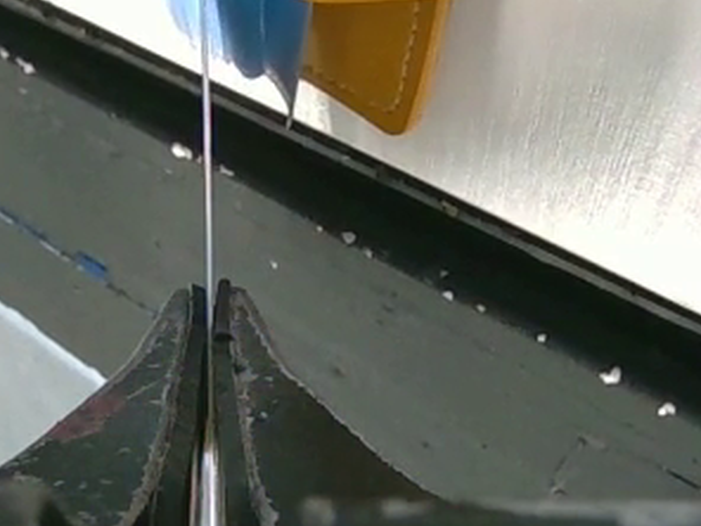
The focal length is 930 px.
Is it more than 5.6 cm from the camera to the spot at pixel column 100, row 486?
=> yes
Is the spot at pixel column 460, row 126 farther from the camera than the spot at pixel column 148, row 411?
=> yes
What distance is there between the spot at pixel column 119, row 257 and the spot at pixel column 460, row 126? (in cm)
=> 12.7 cm
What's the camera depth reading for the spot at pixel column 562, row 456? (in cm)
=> 18.8 cm
